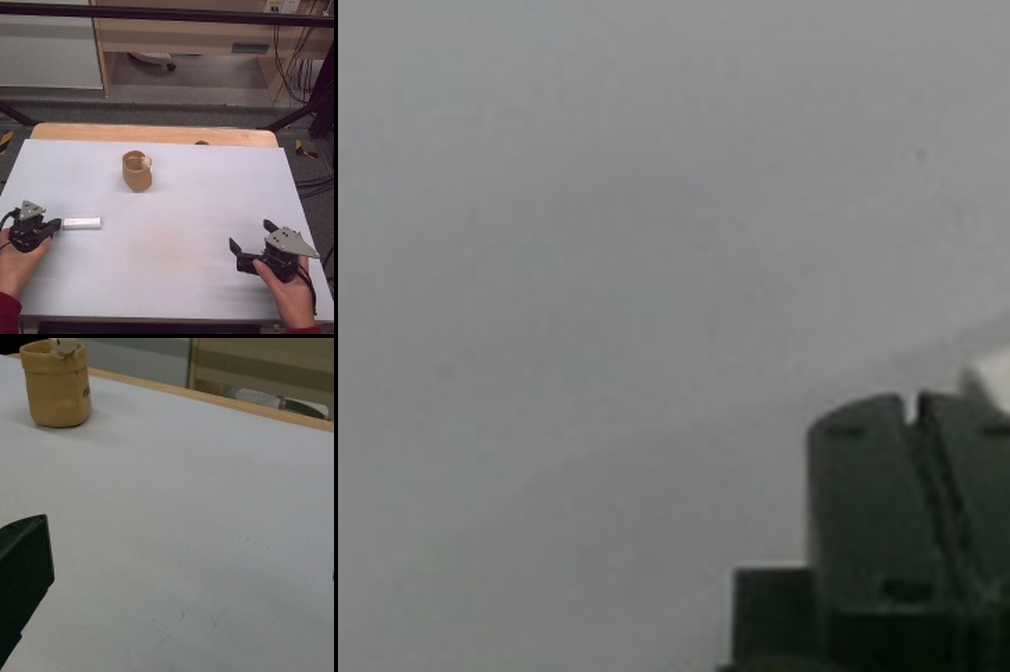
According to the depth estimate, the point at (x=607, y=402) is 13.4 centimeters from the camera.
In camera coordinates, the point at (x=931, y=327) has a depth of 13.8 centimeters.
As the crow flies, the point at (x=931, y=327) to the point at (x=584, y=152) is 4.7 centimeters.
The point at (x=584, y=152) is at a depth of 15.4 centimeters.
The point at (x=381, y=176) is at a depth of 15.3 centimeters.
